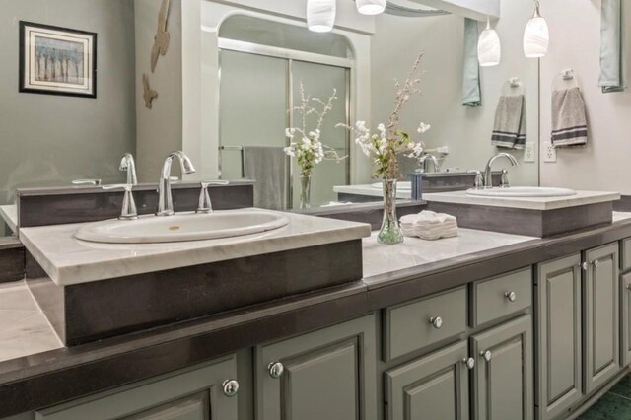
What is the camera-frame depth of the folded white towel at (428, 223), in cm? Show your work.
Edge pixels: (399, 220), (458, 230)
True size across the view ≈ 23.4 cm
Apparent size = √((458 - 399)² + (230 - 220)²) = 60 px
Focal length ≈ 490 px
Depth = focal length × true size / apparent size = 490 × 23.4 / 60 = 191.1 cm
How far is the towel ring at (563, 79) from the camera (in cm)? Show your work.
Edge pixels: (552, 84), (577, 78)
True size across the view ≈ 13.9 cm
Apparent size = √((577 - 552)² + (84 - 78)²) = 26 px
Depth = focal length × true size / apparent size = 490 × 13.9 / 26 = 262.0 cm
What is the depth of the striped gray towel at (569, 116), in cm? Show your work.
Edge pixels: (569, 87), (569, 146)
True size across the view ≈ 31.5 cm
Apparent size = 146 - 87 = 59 px
Depth = focal length × true size / apparent size = 490 × 31.5 / 59 = 261.6 cm
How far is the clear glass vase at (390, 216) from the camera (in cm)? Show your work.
Edge pixels: (390, 179), (390, 244)
True size across the view ≈ 24.2 cm
Apparent size = 244 - 179 = 65 px
Depth = focal length × true size / apparent size = 490 × 24.2 / 65 = 182.4 cm
